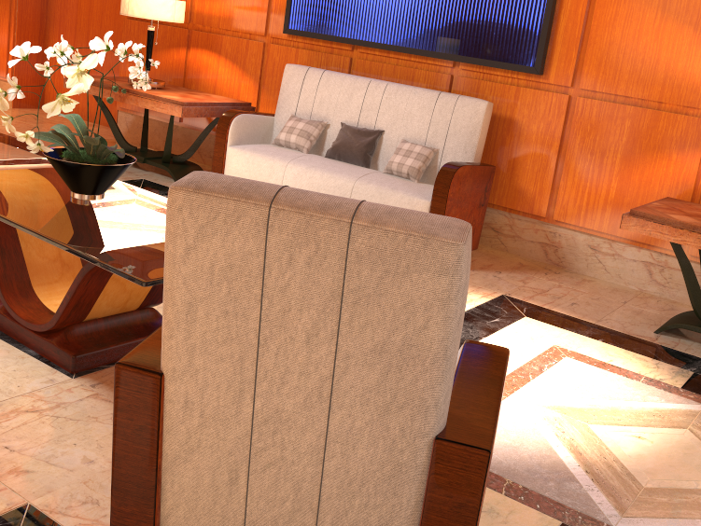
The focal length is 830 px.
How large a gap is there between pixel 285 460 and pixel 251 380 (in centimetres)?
17

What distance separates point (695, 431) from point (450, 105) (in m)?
2.56

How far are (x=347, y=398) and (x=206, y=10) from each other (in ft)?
17.8

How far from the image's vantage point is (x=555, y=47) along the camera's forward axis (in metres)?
4.81

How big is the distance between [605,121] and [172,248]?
3775mm

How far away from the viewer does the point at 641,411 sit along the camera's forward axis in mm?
3160

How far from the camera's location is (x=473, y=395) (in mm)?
1655

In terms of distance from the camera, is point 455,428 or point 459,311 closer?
point 459,311

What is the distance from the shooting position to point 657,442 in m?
2.93

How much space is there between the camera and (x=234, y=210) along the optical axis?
1.43 meters

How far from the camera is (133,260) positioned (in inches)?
97.4

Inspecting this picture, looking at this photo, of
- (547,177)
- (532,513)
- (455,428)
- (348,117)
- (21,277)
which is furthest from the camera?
(348,117)

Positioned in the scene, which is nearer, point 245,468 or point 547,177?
point 245,468

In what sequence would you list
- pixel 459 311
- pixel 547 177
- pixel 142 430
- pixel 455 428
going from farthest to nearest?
1. pixel 547 177
2. pixel 142 430
3. pixel 455 428
4. pixel 459 311

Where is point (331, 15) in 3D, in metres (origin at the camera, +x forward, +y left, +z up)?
(5.63, 0.13, 1.71)

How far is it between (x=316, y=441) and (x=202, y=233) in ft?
1.46

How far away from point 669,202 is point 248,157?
2.60m

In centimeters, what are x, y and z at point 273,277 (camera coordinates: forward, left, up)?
(146, 14, -2)

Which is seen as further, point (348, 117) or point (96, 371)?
point (348, 117)

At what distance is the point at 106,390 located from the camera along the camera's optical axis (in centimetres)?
273

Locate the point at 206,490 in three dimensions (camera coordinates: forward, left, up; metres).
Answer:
(1.68, 0.28, -0.45)

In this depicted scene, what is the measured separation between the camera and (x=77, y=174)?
298 centimetres

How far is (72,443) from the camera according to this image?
2.40 metres
